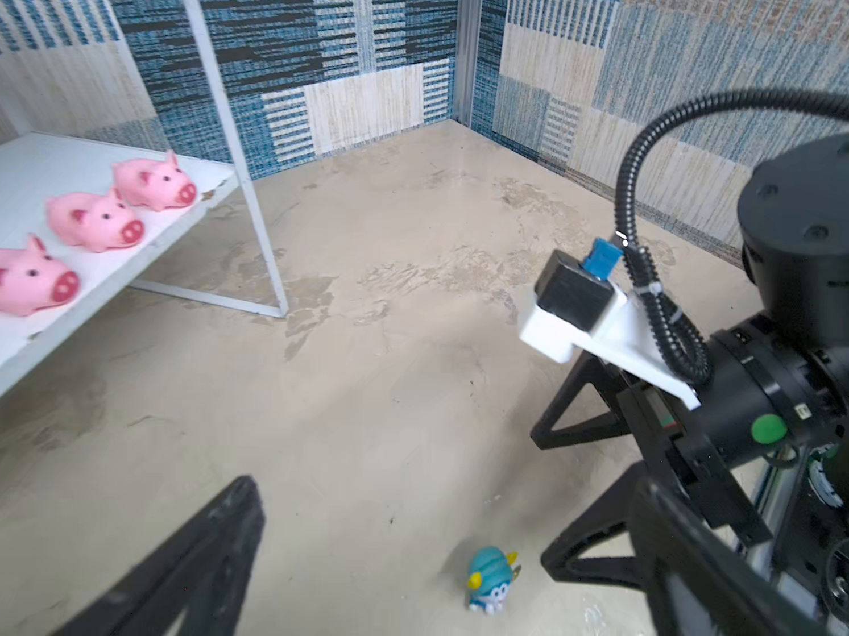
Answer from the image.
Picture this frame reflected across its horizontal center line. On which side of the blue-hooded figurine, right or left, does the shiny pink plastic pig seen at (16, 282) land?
Left
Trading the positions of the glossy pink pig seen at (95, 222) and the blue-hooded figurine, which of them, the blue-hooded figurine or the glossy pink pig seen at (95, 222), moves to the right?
The glossy pink pig
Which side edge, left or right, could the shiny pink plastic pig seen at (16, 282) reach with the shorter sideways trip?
Left
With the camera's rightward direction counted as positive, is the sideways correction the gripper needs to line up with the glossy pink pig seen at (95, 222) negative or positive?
Negative
